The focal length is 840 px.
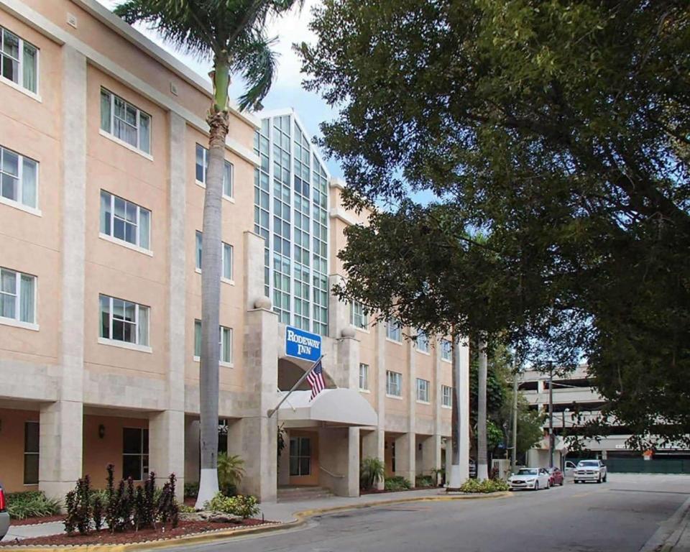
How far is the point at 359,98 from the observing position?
12070 millimetres

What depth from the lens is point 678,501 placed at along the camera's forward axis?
3609 centimetres

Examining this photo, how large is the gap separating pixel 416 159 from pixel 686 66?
501 centimetres

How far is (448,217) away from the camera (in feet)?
40.2

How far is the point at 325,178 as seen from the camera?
38.9 metres

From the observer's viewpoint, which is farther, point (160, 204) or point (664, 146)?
point (160, 204)

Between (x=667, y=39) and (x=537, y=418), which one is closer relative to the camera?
(x=667, y=39)

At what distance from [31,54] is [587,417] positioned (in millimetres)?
16744

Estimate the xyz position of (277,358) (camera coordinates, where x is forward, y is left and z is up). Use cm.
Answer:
(3119, 254, -307)

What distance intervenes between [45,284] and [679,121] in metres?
16.2

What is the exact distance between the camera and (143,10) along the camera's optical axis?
24500 millimetres

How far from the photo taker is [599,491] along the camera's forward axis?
1699 inches

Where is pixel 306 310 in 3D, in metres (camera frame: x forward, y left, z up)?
(35.56, 1.64, -1.45)

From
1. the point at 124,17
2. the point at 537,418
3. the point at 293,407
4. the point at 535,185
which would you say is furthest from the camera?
the point at 537,418

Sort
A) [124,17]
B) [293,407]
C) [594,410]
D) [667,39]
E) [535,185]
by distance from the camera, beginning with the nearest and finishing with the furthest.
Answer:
[667,39] < [535,185] < [594,410] < [124,17] < [293,407]

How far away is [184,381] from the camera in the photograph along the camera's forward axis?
26547 millimetres

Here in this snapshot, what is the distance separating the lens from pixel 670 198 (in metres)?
10.6

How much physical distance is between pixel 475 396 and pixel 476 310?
47738 mm

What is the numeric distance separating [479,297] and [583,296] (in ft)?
4.68

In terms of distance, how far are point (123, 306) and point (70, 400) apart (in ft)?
12.0

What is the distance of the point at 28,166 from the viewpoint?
69.9 ft

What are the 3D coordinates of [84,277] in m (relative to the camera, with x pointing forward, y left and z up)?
(22.62, 7.06, -0.03)
